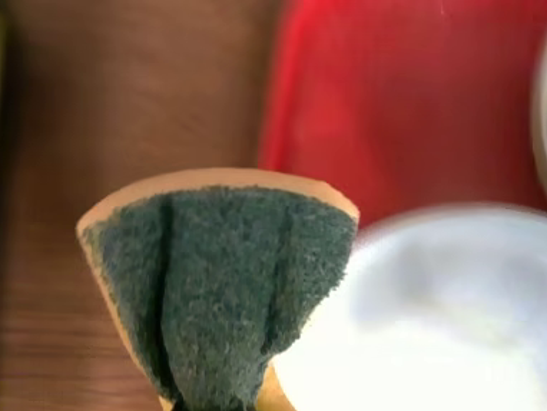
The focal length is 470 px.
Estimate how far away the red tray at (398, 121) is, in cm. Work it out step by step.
Actual size ≈ 12.7 cm
Edges: (268, 112), (529, 112)
Size in the image = 529 - 268 = 261 px
Distance = focal length × actual size / size in the image = 470 × 12.7 / 261 = 22.9 cm
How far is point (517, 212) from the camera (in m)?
0.22
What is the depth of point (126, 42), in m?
0.22
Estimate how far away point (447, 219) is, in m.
0.21
